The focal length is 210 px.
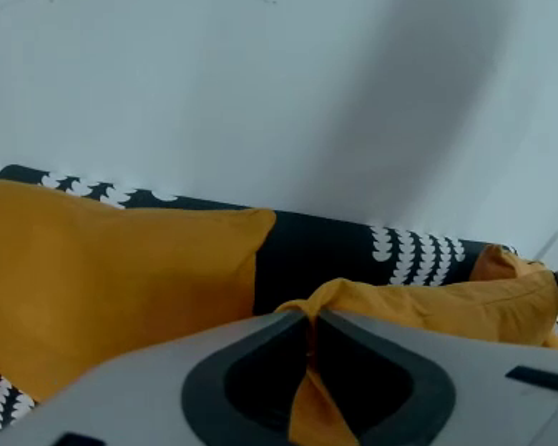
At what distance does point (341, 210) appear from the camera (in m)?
0.375

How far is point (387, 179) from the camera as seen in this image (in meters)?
0.342

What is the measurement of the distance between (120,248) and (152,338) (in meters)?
0.087

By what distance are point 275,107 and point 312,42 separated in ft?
0.315

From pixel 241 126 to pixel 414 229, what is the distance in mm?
415

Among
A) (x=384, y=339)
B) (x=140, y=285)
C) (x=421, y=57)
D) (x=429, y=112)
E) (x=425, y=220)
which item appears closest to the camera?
(x=384, y=339)

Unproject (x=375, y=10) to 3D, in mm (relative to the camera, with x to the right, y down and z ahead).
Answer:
(114, -267, 179)

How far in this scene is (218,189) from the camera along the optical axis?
32.6 cm

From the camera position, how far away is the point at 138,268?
0.600 feet

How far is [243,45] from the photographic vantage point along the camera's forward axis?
0.676 feet

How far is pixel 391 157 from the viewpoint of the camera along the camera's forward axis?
0.316m

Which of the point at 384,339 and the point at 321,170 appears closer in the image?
the point at 384,339

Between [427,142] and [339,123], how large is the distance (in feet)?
0.551

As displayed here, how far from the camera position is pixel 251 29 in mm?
194

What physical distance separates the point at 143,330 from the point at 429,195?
0.495m

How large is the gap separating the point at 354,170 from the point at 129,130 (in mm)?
338

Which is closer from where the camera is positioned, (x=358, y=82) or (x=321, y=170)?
(x=358, y=82)

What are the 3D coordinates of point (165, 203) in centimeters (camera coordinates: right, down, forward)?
(-16.9, -2.6, 30.7)

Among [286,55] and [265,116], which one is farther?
[265,116]

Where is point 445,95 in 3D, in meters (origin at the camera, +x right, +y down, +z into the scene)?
(0.262, -0.203, 0.247)

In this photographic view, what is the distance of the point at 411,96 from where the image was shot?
252 millimetres

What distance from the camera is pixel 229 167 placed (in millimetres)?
306

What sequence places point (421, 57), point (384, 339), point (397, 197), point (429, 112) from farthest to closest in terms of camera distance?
point (397, 197) → point (429, 112) → point (421, 57) → point (384, 339)
